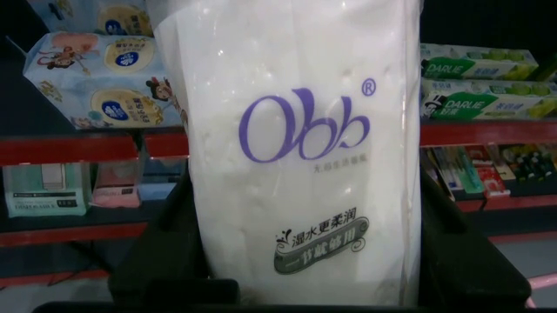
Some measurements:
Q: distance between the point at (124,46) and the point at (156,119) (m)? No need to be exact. 0.09
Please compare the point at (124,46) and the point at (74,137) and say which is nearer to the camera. point at (124,46)
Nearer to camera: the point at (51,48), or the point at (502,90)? point at (51,48)
